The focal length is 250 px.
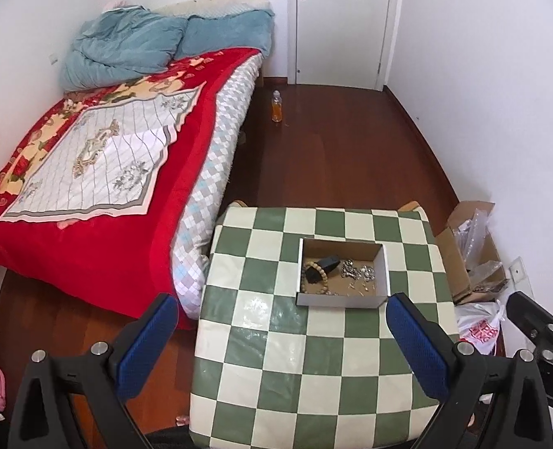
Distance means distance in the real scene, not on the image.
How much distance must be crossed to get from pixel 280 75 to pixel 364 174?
55.55 inches

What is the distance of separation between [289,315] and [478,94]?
1.338 meters

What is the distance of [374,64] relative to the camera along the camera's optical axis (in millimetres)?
1885

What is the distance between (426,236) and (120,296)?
0.864 m

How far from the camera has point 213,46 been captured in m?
1.511

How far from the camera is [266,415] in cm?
36.7

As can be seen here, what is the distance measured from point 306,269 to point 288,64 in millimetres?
2125

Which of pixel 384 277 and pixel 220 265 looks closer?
pixel 384 277

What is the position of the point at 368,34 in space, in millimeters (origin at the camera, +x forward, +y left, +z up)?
(1646, -797, 1662)

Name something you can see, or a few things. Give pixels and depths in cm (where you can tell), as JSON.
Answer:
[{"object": "red blanket", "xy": [114, 171], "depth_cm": 71.6}, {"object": "plastic bag", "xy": [481, 324], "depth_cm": 63.7}, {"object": "wooden bead bracelet", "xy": [322, 274]}, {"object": "bottle", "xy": [277, 106], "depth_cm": 162.2}, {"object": "shallow cardboard box", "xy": [382, 271], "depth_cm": 48.6}]

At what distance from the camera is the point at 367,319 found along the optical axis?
0.474m

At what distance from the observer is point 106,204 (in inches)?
23.71

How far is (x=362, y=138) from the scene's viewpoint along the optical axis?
1584mm

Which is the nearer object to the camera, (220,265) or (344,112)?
(220,265)

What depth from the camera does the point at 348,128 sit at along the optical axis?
1657mm

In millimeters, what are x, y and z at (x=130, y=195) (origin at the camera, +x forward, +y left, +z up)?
(617, 406, 79)

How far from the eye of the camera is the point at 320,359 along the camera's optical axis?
0.431 m

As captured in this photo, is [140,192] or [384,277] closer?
[384,277]
